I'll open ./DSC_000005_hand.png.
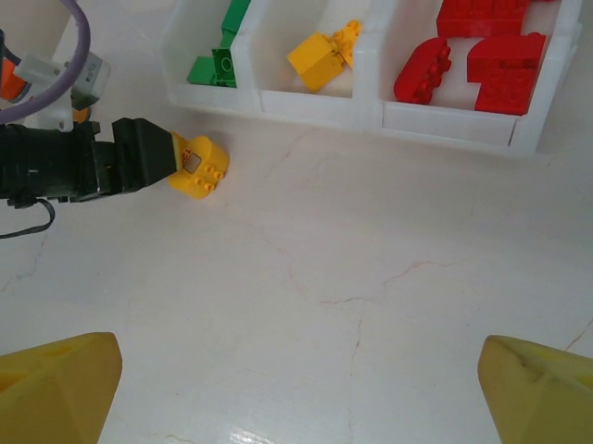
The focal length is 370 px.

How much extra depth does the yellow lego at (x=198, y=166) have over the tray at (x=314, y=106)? About 5.5 cm
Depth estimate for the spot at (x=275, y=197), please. About 35.2 cm
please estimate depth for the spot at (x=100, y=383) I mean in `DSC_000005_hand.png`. About 8.7 cm
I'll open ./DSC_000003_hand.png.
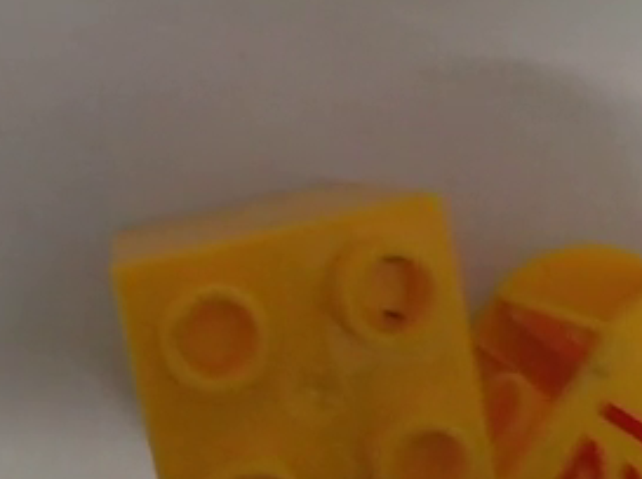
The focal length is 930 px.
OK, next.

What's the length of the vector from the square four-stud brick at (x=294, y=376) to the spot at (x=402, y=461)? About 1.4 cm
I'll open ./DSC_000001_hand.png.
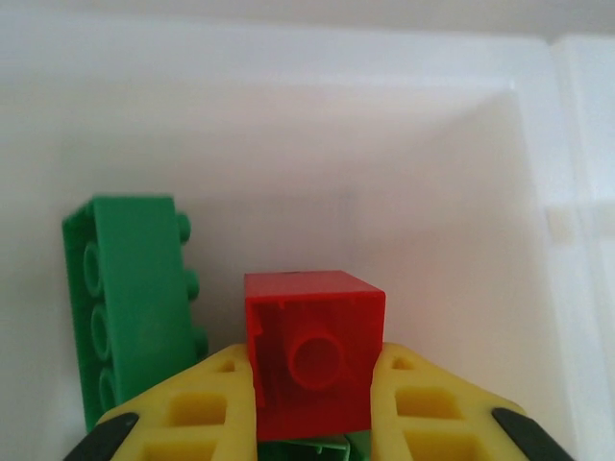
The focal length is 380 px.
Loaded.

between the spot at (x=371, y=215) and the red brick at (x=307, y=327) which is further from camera The spot at (x=371, y=215)
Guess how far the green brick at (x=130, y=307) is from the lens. About 8.4 cm
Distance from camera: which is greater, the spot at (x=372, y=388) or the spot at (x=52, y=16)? The spot at (x=52, y=16)
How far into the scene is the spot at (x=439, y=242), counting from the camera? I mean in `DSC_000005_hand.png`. About 27.5 cm
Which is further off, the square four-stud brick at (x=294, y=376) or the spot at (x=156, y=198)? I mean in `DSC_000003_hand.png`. The spot at (x=156, y=198)
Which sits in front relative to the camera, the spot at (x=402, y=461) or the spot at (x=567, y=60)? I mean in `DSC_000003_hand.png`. The spot at (x=402, y=461)
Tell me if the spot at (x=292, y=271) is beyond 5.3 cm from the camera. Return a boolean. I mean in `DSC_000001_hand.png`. True
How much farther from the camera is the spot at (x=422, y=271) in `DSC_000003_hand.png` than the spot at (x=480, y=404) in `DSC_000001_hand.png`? 2.3 cm
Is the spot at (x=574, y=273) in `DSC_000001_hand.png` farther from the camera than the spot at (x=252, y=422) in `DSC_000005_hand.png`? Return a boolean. False
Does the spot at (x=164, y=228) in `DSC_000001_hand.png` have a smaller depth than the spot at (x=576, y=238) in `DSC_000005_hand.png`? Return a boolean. True
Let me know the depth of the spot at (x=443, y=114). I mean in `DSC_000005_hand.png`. About 25.4 cm
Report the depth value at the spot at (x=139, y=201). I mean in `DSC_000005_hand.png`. About 43.6 cm
